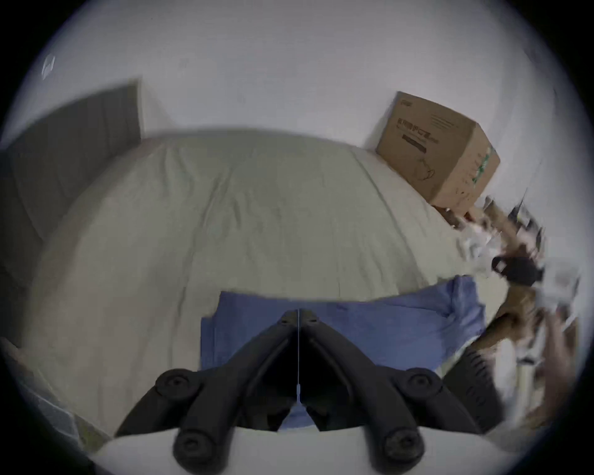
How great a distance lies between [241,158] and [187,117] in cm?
59.4

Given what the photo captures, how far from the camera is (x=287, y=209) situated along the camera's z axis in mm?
382

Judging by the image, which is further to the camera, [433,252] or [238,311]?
[433,252]

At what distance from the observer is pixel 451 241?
51.6cm

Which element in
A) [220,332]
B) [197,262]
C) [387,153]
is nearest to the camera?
[220,332]

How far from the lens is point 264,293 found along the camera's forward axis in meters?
0.243

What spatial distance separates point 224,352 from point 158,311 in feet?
0.358

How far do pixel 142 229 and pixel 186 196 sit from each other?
0.416 feet

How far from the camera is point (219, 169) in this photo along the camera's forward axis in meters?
0.450

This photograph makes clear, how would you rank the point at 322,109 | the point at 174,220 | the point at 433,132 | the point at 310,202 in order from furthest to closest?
the point at 322,109 → the point at 433,132 → the point at 310,202 → the point at 174,220

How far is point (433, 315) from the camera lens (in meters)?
0.265

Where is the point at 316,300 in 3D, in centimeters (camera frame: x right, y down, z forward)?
(2.9, 9.4, 25.4)

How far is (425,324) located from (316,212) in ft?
1.091

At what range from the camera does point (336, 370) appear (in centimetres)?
5.5

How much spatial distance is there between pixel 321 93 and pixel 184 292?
1077 mm

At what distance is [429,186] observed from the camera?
0.724 meters

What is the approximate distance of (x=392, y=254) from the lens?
1.200ft

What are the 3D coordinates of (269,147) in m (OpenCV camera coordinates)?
(-0.108, -0.359, 0.640)

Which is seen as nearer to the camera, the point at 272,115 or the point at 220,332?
the point at 220,332

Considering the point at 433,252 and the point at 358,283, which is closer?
the point at 358,283

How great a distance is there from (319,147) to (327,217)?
1.788 feet

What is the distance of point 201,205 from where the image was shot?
0.334 metres

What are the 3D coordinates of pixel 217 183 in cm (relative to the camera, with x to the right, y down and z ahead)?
(-19.7, -13.3, 39.8)
